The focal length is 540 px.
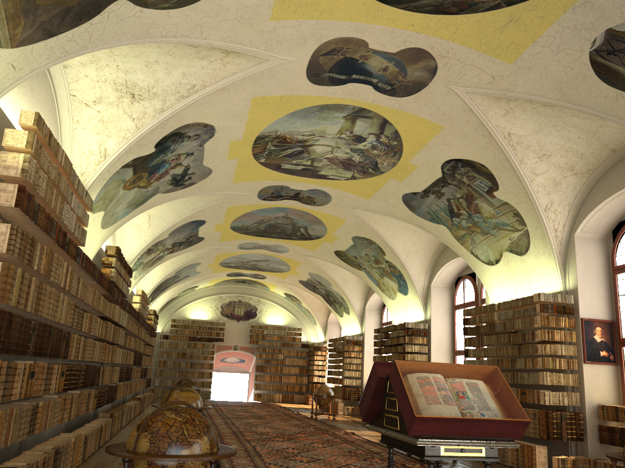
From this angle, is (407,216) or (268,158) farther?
(407,216)

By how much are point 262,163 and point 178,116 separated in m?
4.43

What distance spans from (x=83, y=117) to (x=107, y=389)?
8115 mm

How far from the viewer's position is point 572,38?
27.6ft

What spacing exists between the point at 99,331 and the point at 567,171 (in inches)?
444

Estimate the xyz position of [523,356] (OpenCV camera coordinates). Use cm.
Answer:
(543, 286, 1389)

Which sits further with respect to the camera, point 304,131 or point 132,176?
point 304,131

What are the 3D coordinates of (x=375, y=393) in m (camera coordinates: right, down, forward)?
(0.76, 1.80, 6.54)

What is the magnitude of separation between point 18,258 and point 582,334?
440 inches

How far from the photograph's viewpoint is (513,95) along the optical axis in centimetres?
1011

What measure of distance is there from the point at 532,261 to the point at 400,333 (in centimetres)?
766

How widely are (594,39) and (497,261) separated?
24.6 ft

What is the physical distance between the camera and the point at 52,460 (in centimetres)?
746

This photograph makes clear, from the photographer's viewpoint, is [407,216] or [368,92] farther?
[407,216]

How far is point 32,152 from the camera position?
22.0 feet

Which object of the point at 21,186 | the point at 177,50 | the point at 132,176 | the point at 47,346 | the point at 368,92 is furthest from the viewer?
the point at 132,176

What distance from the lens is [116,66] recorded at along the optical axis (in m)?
9.30

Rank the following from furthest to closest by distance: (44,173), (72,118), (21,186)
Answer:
(72,118) > (44,173) > (21,186)

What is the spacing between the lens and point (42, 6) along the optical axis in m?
5.94

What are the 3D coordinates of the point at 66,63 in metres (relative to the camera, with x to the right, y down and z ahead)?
(-4.11, -3.03, 9.04)

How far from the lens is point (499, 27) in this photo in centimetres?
868

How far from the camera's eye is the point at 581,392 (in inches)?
467

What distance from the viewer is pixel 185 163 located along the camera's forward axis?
13182 mm
